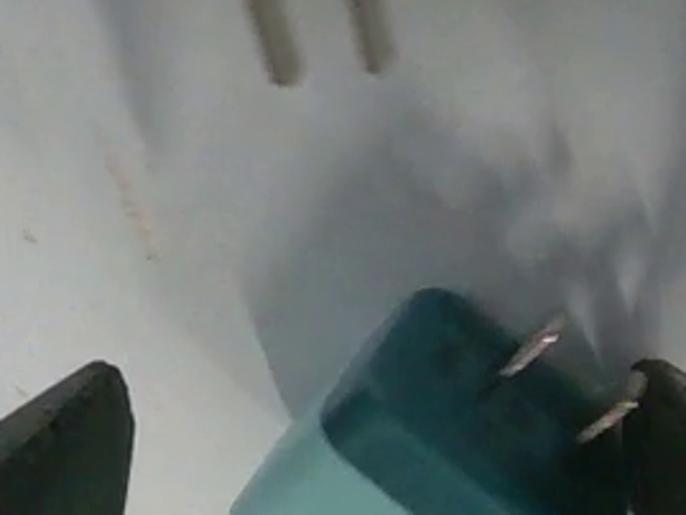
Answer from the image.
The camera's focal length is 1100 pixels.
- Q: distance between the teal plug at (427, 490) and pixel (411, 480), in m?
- 0.002m or so.
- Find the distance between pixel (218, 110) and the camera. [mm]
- Maybe 156mm.
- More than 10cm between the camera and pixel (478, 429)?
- Yes
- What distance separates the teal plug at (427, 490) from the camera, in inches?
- The depth is 5.3in.
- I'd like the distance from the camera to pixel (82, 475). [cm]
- 12.5cm from the camera.
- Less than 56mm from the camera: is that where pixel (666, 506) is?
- No
